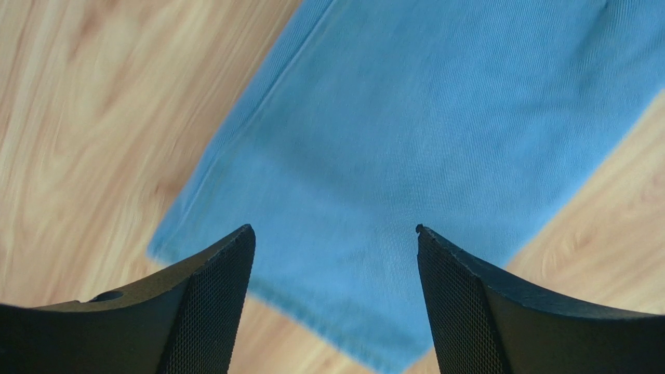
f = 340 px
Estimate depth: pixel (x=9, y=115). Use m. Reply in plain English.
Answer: Maybe 0.276 m.
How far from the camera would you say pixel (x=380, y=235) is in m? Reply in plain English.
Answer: Roughly 0.276 m from the viewpoint.
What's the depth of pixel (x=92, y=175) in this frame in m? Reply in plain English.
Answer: I'd estimate 0.287 m.
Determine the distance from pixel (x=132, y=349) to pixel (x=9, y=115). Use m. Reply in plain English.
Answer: roughly 0.330 m
